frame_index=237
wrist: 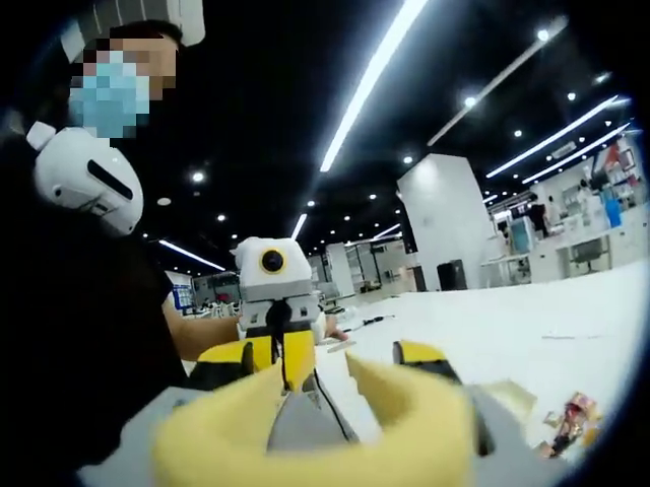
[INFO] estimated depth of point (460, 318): 0.8m.
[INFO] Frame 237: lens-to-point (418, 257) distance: 3.5m.
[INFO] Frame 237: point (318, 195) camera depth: 3.9m.
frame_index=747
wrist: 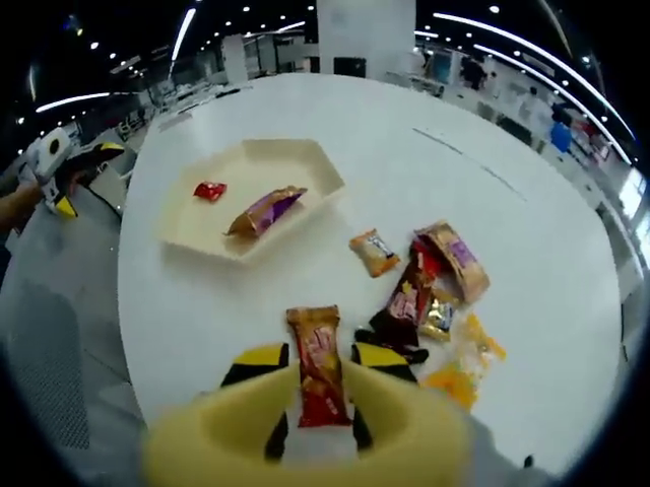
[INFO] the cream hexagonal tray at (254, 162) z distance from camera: 0.3m.
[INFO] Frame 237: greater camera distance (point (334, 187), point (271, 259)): Point (334, 187).
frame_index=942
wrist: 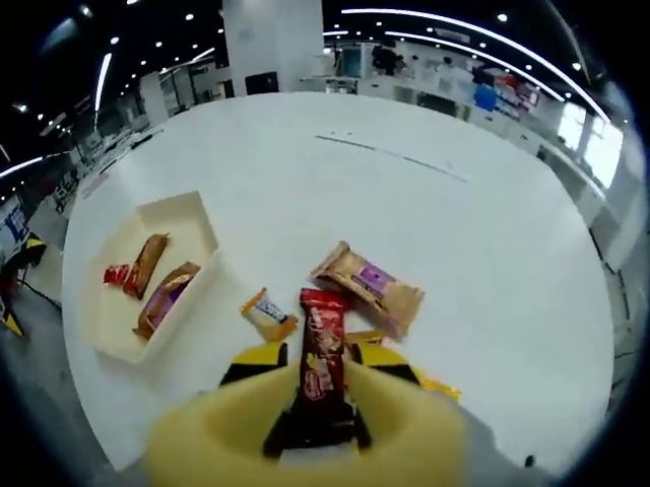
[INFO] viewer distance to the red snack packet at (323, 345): 0.1m.
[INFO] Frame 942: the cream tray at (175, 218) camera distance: 0.2m.
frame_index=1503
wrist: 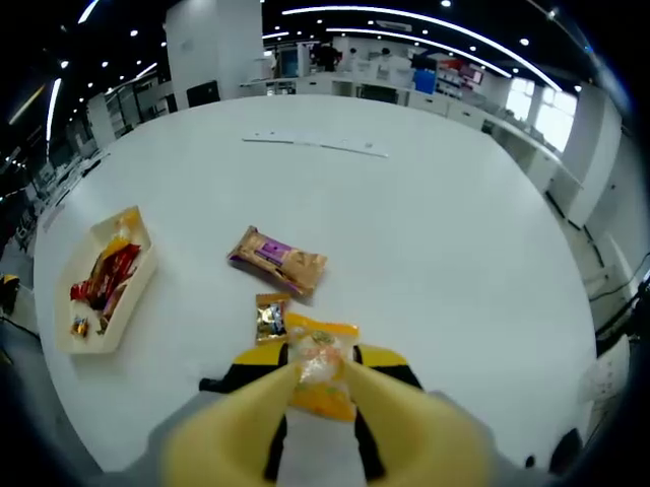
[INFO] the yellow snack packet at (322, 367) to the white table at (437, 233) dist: 0.2m.
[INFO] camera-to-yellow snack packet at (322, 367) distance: 0.1m.
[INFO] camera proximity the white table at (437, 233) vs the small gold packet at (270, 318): The small gold packet.
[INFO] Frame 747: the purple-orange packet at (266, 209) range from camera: 0.2m.
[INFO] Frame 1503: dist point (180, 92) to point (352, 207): 3.5m.
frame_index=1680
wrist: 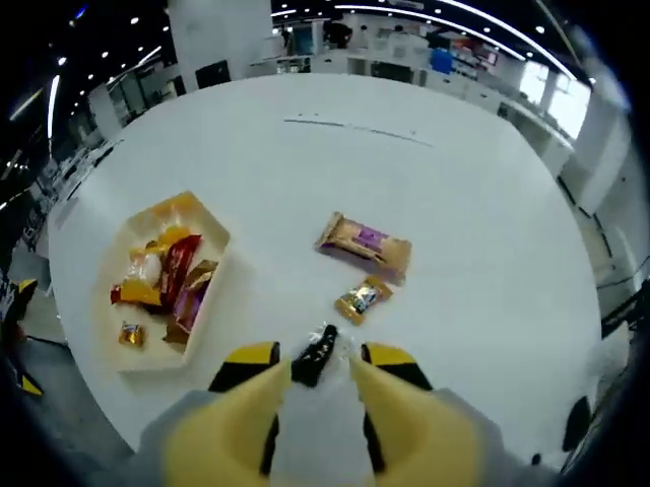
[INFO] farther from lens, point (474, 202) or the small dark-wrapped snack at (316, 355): Point (474, 202).
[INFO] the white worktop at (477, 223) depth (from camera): 0.2m.
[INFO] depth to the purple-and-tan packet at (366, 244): 0.2m.
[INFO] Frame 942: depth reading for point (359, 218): 0.2m.
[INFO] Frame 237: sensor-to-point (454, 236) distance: 2.7m.
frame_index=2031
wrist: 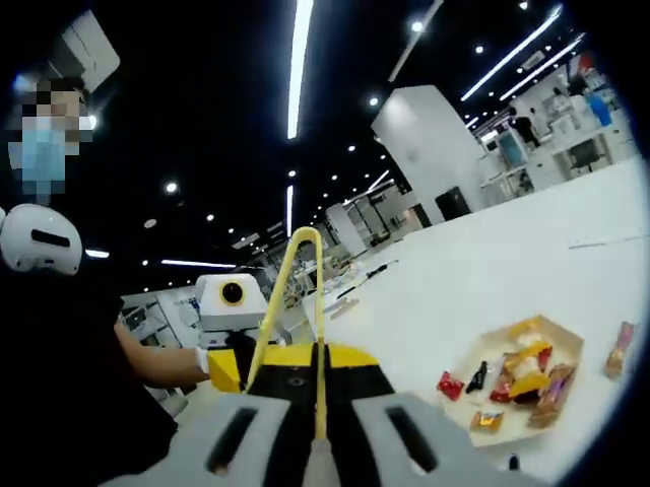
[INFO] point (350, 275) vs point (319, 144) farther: Point (319, 144).
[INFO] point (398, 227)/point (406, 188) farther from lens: Point (398, 227).
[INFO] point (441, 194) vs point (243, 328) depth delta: 2.5m.
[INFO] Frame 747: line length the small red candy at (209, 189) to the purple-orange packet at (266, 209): 0.1m.
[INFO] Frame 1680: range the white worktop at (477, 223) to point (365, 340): 0.2m.
